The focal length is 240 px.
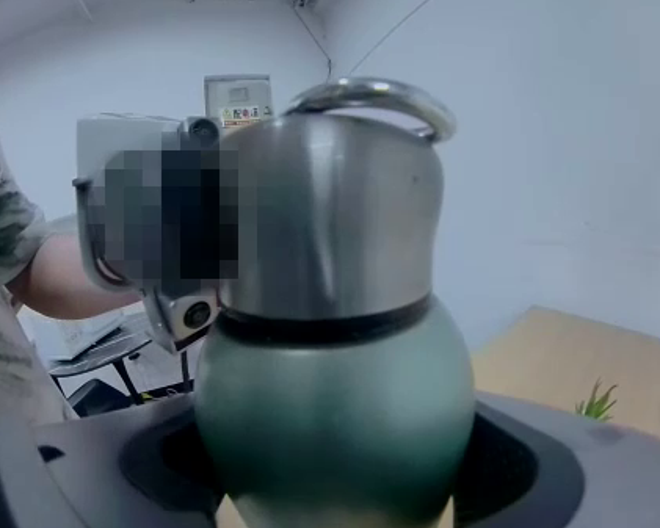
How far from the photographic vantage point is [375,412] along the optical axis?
0.070 meters

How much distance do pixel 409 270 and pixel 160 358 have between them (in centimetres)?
210.3

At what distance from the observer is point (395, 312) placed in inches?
3.18

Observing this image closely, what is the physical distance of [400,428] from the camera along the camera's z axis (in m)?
0.069

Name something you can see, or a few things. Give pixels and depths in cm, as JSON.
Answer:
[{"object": "lid", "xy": [331, 221], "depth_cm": 7.8}]

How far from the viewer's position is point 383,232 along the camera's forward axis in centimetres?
7.9

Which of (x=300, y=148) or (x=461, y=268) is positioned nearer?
(x=300, y=148)

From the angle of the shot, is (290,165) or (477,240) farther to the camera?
(477,240)

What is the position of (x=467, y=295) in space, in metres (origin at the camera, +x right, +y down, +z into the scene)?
(0.634, 0.139, 0.984)

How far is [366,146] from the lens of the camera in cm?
7.8

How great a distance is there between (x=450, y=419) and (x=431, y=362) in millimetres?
26

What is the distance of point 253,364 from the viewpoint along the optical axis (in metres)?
0.076

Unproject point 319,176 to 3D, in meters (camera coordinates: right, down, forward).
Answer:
(-0.004, -0.029, 0.077)

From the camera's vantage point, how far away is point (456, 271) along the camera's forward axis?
102.6 cm

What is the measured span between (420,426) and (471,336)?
1153 mm

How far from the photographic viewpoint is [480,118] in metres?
0.760

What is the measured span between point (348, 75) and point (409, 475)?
197.6 cm

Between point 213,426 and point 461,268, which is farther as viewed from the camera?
point 461,268
